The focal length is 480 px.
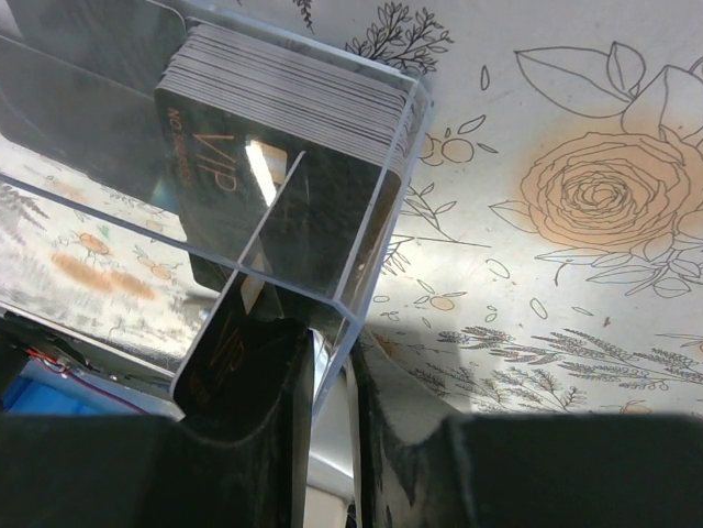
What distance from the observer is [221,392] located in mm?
88

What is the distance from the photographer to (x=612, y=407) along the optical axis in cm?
20.8

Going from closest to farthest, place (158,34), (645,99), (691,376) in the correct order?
(645,99) < (158,34) < (691,376)

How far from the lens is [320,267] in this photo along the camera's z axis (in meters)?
0.125

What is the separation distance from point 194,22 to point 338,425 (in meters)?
0.174

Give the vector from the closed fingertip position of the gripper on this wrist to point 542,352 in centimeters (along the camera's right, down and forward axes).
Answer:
(8.2, 1.5, 4.2)

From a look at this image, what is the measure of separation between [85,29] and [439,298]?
0.471 feet

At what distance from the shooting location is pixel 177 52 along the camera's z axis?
0.380ft

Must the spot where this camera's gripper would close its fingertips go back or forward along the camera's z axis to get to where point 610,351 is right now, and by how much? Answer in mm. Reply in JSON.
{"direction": "forward", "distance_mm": 26}

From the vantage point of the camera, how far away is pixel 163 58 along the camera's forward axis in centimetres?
12.7

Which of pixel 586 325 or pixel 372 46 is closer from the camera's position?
pixel 372 46

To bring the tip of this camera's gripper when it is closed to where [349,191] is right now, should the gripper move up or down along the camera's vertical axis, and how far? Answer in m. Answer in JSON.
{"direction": "up", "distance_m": 0.037}

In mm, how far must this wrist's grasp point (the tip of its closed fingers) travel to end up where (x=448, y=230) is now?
48

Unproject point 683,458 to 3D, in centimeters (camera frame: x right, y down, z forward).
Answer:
(2.2, 1.3, 3.2)

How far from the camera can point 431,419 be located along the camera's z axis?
0.074m

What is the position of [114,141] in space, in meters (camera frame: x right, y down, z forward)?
(-0.084, -0.043, 0.164)

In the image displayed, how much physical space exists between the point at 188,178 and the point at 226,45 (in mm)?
37

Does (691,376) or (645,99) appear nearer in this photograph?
(645,99)

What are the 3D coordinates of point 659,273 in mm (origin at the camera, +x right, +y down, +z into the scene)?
(87, 3, 136)

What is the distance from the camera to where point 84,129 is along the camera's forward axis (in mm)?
164

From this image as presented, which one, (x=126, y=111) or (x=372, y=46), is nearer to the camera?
(x=372, y=46)

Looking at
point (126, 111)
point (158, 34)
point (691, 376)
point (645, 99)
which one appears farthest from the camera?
point (691, 376)

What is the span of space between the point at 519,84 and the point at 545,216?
4.2cm

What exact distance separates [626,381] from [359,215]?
5.53 inches

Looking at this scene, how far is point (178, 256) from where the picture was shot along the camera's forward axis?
22.7 cm

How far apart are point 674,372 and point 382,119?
14.4 cm

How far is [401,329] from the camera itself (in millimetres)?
213
